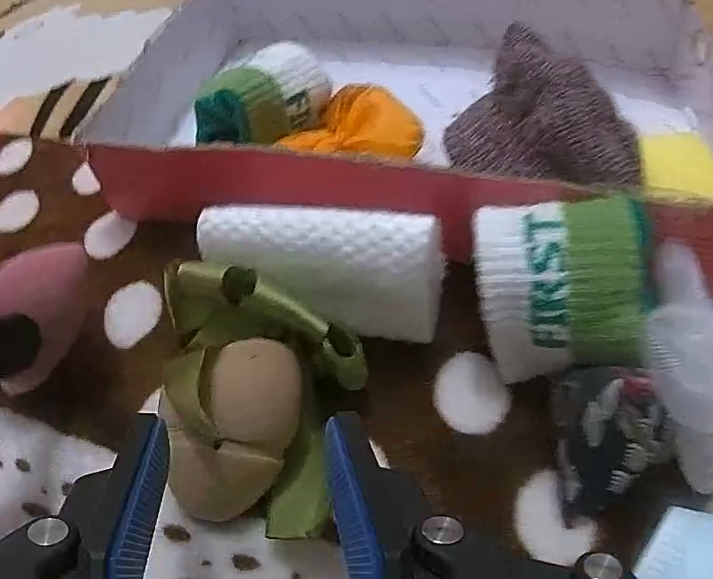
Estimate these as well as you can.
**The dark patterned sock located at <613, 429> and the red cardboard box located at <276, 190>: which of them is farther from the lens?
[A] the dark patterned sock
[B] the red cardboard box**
B

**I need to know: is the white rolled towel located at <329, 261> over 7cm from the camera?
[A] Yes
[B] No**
A

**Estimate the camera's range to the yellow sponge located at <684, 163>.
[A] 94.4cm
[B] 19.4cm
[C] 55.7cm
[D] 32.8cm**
B

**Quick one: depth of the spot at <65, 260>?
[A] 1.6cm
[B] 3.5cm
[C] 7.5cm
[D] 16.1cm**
D

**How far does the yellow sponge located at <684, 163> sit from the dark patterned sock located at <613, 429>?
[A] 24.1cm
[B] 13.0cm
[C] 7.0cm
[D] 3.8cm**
B

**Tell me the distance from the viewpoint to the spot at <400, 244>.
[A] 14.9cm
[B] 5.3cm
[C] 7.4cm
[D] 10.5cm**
A

